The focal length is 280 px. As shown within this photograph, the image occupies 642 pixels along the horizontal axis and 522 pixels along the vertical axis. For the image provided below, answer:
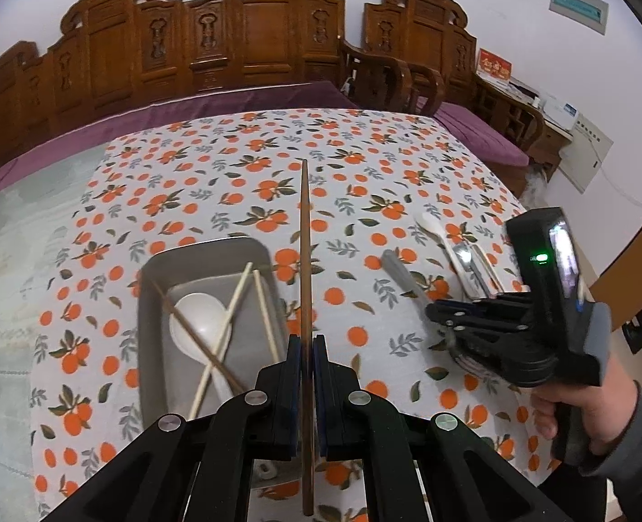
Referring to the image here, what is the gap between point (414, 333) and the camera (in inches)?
10.69

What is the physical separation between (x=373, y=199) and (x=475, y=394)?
292 mm

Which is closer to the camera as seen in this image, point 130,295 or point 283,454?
point 283,454

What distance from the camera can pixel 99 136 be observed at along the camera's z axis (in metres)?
0.717

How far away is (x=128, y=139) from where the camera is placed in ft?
1.551

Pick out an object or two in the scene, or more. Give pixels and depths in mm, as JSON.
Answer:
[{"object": "chopstick", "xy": [304, 261], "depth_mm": 150}, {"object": "tray", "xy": [151, 328], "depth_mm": 209}]

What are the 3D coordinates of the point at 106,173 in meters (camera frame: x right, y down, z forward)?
(-0.400, -0.173, 0.391)

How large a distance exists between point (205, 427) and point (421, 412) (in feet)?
0.719

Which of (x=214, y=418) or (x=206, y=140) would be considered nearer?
(x=214, y=418)

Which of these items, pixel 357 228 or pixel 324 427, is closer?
pixel 324 427

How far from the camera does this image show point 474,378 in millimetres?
244

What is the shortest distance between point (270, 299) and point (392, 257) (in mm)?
156

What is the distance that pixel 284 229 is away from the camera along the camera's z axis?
0.340 metres

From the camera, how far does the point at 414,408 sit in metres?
0.222

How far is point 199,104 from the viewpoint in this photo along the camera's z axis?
858mm

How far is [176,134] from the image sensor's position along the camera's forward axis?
1.588 ft

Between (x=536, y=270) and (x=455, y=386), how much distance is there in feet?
0.528

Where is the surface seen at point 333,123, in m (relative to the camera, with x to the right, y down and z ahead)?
(0.031, -0.303, 0.560)
